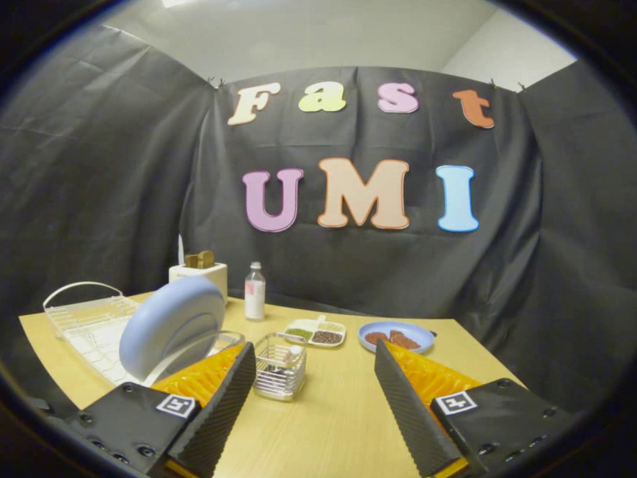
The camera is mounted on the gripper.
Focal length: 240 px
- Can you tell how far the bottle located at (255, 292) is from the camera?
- about 68.6 cm
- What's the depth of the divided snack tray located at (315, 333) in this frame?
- about 58.6 cm
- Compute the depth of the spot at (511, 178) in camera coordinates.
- about 72.7 cm
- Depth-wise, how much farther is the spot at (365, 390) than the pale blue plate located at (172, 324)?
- about 12.6 cm
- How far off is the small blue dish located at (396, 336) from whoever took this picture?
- about 54.6 cm
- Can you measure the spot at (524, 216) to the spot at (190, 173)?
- about 158.7 cm
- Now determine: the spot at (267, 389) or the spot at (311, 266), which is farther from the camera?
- the spot at (311, 266)
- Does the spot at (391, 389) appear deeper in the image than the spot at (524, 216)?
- no
